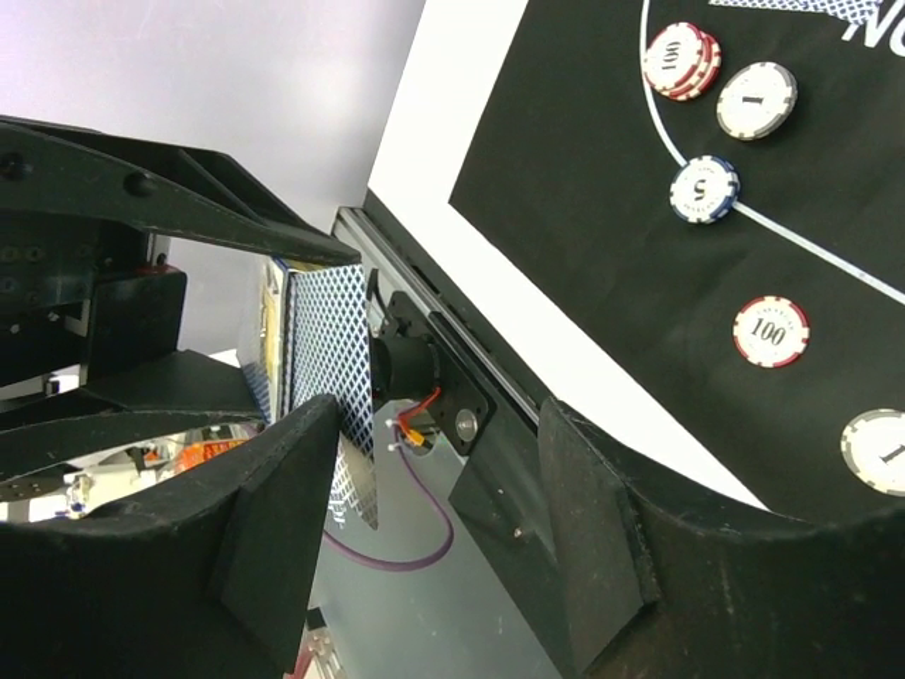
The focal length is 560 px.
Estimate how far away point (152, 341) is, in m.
0.241
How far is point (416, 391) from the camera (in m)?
0.548
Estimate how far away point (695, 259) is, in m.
0.350
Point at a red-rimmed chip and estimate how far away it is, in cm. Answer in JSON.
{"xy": [771, 331], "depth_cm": 31.1}
